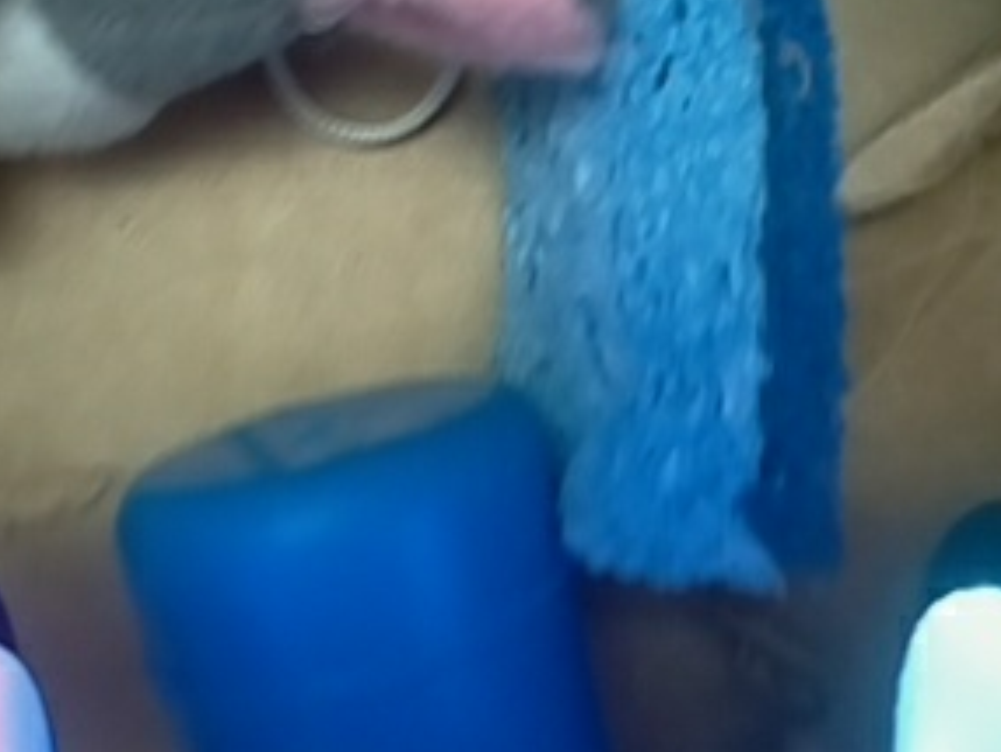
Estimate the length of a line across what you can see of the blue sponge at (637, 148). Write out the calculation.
True size ≈ 2.4 cm
Edge pixels: (509, 148), (834, 148)
Size in pixels = 834 − 509 = 325 px
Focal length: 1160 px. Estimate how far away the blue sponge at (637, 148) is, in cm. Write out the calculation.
Distance from the camera = focal length × true size ÷ size in pixels = 1160 × 2.4 ÷ 325 = 8.6 cm
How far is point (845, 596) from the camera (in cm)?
10.2
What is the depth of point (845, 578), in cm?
10.2
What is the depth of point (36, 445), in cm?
10.6
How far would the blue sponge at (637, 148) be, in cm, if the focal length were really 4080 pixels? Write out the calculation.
Distance from the camera = focal length × true size ÷ size in pixels = 4080 × 2.4 ÷ 325 = 30.1 cm
